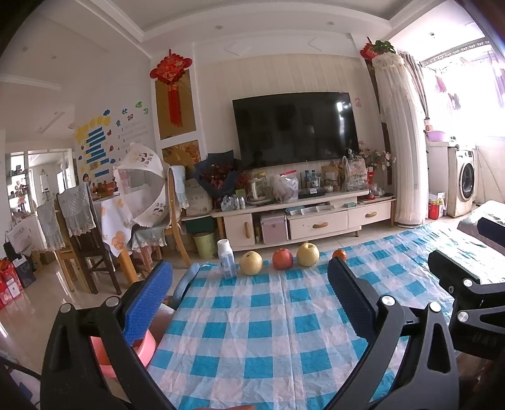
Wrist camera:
Working leftmost-first in the camera view, which should be grasped before the other, the round yellow pear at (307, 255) or the white plastic bottle at (225, 252)?
A) the round yellow pear
B) the white plastic bottle
B

Which has fewer pixel columns between it and the image's right edge: the round yellow pear or the white plastic bottle at (225, 252)?
A) the white plastic bottle
B) the round yellow pear
B

